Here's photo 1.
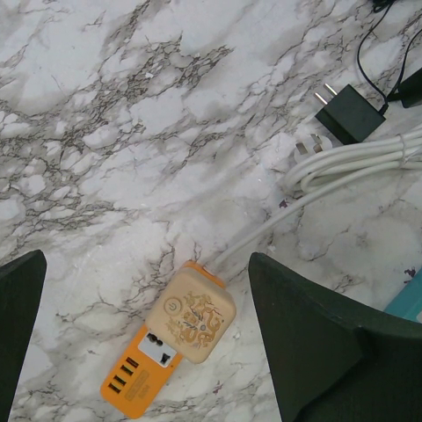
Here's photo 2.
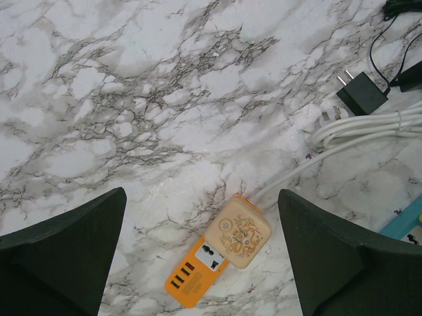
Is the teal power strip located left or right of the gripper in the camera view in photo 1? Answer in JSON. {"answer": "right"}
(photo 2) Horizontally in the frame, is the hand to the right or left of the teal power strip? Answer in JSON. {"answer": "left"}
